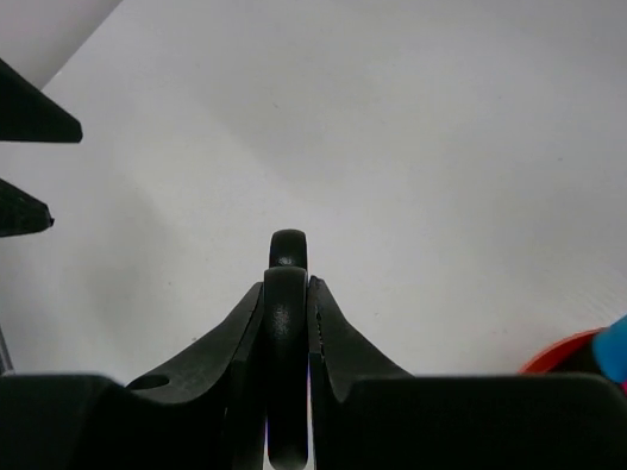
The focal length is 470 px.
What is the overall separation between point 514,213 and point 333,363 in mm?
319

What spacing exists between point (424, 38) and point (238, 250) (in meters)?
0.273

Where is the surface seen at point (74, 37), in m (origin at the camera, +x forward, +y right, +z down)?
(0.734, -0.381, -0.315)

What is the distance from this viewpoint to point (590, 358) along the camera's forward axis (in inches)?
9.15

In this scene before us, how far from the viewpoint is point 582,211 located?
0.341m

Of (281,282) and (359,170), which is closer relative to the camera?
(281,282)

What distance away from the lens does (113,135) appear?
606mm

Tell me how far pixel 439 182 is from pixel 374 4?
0.228 m

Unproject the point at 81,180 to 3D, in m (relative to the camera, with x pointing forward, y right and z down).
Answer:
(0.602, -0.301, -0.071)

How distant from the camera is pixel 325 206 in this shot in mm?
434

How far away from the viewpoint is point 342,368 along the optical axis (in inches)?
3.17

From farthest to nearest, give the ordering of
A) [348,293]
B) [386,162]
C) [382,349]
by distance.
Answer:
[386,162]
[348,293]
[382,349]

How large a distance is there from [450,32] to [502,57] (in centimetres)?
6.0

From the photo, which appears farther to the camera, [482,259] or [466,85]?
[466,85]

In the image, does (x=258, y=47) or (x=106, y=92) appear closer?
(x=258, y=47)

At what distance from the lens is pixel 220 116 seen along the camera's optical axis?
53.4 centimetres

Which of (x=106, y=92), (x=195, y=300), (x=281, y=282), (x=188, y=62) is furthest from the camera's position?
(x=106, y=92)

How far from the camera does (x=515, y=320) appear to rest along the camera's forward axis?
335 millimetres

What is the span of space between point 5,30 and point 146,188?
38.2 cm

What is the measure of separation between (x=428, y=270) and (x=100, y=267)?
1.214ft

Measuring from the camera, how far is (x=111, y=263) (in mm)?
527

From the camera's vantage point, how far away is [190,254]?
1.581 ft

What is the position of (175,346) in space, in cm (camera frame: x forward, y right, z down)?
(45.1, -13.3, 10.8)
